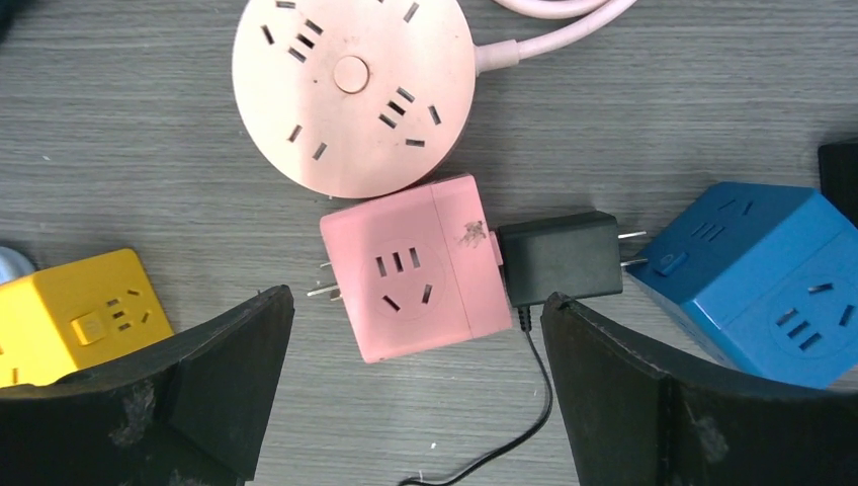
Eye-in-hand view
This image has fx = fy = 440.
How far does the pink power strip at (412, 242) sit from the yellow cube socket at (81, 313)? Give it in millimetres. They're about 149 millimeters apart.
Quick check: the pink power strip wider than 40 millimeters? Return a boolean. true
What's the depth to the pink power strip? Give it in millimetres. Estimated at 156 millimeters.
